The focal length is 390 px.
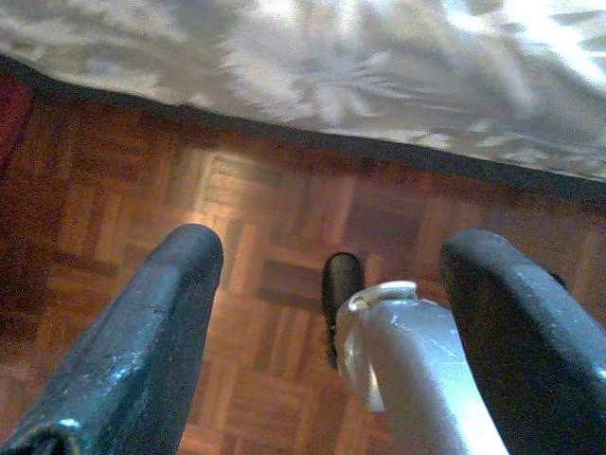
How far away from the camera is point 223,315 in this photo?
688 millimetres

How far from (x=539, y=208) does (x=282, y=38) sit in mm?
566

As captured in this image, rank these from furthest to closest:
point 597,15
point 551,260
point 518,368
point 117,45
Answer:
point 551,260 → point 117,45 → point 597,15 → point 518,368

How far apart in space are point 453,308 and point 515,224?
65.2 cm

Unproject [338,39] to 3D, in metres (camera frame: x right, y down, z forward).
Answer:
(0.028, -0.145, 0.288)

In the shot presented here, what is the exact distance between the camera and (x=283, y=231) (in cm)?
67.8

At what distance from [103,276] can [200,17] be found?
549 mm

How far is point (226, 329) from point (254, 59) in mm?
490

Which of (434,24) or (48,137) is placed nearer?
(434,24)

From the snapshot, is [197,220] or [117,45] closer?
[117,45]

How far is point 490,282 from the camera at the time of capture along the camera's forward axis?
0.256 feet

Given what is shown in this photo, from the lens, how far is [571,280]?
0.66m

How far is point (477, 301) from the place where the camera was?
0.274 ft

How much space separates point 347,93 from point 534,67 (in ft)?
0.51

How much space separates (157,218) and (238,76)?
39.8cm

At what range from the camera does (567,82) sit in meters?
0.28

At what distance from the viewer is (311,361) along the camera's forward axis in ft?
2.23

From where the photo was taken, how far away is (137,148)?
2.269 feet

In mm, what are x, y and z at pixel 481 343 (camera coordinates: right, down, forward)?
(39, 25, 82)

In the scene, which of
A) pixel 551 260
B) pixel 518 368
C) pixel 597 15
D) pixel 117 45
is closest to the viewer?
pixel 518 368

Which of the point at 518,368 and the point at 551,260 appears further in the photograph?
the point at 551,260

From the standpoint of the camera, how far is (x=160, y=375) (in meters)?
0.06

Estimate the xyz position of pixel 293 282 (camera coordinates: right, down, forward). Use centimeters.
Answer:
(-1.5, 9.3, 67.9)
